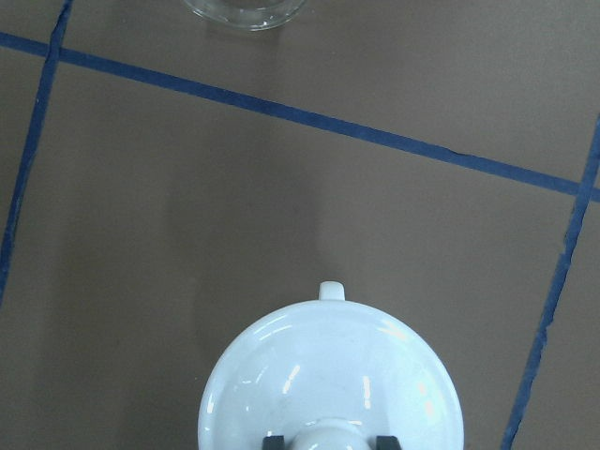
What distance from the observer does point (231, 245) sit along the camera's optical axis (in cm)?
31.8

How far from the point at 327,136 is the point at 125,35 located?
0.16m

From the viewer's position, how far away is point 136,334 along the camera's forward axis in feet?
1.05

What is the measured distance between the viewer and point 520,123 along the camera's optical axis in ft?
1.02

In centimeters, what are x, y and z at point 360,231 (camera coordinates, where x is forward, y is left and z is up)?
(31.6, -4.3, -0.3)

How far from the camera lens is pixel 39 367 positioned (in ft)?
1.06

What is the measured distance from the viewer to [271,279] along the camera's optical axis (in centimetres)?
31.9

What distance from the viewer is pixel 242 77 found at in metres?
0.31

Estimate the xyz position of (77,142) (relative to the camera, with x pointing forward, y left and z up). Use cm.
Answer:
(31.5, 16.1, 6.1)

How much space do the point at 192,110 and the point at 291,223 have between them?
0.353 ft

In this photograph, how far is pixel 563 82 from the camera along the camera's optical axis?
0.31 metres

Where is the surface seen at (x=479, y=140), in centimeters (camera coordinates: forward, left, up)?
(31.1, -12.8, 6.2)

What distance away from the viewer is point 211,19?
31.0 centimetres

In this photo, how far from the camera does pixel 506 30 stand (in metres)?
0.31

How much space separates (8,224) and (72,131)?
0.273 feet

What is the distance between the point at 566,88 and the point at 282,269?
240mm

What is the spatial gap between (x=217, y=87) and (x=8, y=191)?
0.558 ft

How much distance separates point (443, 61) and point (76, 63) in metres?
0.26
